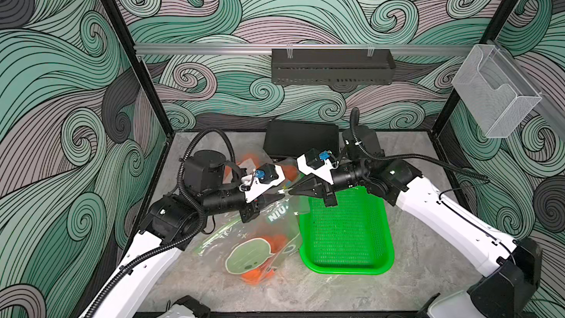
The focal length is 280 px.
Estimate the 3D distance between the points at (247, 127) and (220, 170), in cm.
77.4
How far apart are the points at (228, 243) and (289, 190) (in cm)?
18.2
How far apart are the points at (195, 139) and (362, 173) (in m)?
0.342
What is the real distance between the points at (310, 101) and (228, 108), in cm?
35.1
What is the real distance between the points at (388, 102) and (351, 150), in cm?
69.0
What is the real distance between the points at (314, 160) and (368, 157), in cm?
11.2
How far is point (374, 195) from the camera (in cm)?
55.6
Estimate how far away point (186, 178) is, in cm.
48.4
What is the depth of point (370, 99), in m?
1.163
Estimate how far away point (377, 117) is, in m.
1.230
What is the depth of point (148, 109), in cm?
111.1
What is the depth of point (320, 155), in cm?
55.5
